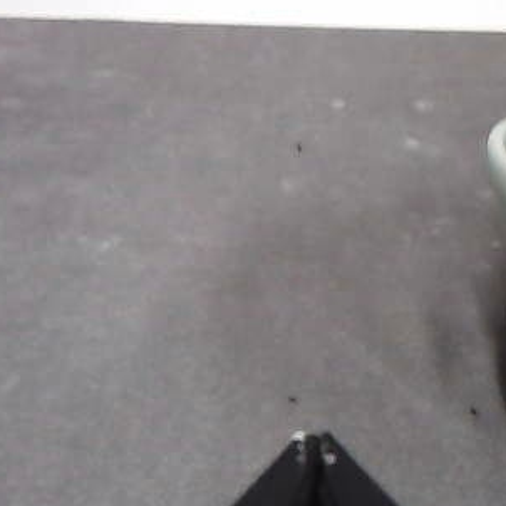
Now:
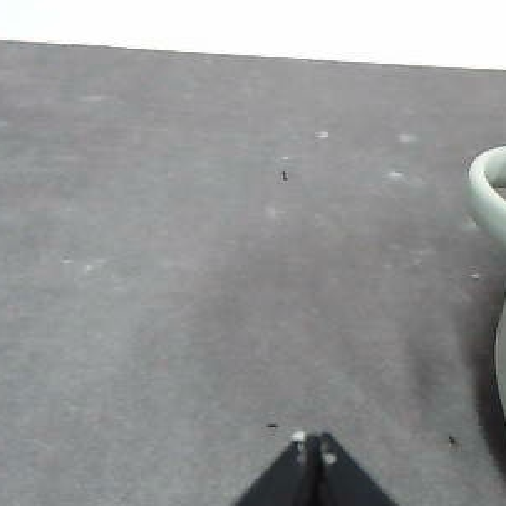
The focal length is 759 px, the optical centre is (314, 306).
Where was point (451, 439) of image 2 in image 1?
[472, 410]
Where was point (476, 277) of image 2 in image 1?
[496, 246]
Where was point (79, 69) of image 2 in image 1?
[91, 44]
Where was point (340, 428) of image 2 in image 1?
[360, 403]
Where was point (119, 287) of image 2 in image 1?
[137, 264]
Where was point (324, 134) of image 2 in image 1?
[339, 104]
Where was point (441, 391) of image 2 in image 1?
[461, 363]
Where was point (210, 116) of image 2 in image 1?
[223, 88]
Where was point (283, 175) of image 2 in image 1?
[298, 147]
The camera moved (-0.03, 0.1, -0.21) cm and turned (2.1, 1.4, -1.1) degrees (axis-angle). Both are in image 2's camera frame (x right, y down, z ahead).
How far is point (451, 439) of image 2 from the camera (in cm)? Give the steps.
Match in image 1: (472, 410)
Lens distortion: small
Without the rotation = (472, 410) rotated by (-2.1, -1.4, 1.1) degrees = (451, 441)
Parallax in y = 441 − 439 = 2 px, too small to triangulate
Estimated depth ≈ 30.4 cm
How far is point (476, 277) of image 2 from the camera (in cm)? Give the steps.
Match in image 1: (496, 246)
Lens distortion: small
Without the rotation = (496, 246) rotated by (-2.1, -1.4, 1.1) degrees = (477, 277)
Parallax in x = 477 − 476 = 1 px, too small to triangulate
Estimated depth ≈ 41.0 cm
